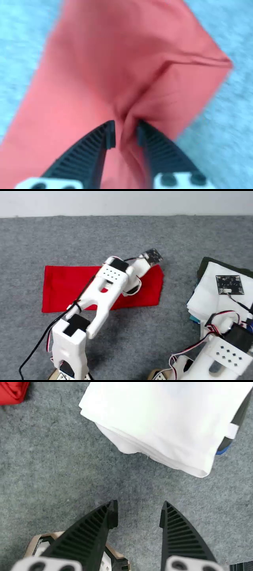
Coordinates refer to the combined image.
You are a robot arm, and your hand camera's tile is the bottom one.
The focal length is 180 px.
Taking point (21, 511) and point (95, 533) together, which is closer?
point (95, 533)

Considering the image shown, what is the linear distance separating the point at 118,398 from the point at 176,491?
15.3 cm

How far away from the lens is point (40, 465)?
223 mm

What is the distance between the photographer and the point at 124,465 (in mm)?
238

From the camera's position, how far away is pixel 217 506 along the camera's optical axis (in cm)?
26.9

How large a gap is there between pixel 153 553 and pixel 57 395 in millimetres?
249

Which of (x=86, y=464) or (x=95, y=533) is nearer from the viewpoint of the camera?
(x=95, y=533)

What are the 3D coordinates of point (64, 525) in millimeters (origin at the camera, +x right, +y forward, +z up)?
(-88, 237, -65)

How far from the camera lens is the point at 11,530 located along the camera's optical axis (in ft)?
0.75

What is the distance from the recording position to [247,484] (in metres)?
0.27

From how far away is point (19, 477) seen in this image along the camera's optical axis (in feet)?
0.72

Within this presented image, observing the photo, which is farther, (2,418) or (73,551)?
(2,418)

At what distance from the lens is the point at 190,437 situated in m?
0.17

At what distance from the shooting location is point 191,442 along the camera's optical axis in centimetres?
17.2

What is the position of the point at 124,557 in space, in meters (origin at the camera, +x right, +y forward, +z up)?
(-0.009, 0.259, -0.117)

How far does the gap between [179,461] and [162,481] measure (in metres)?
0.08

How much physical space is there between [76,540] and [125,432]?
107mm
